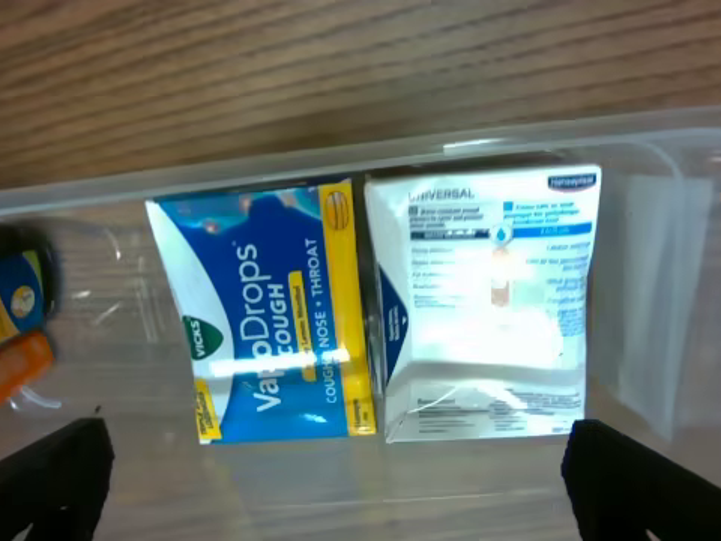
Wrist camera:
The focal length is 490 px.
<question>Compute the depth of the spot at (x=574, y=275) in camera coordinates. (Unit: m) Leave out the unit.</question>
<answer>0.174</answer>
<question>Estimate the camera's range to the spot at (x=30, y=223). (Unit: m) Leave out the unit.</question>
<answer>0.227</answer>
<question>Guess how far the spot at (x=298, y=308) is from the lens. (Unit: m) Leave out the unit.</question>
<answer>0.189</answer>
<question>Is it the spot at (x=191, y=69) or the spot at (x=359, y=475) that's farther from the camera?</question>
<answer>spot at (x=359, y=475)</answer>
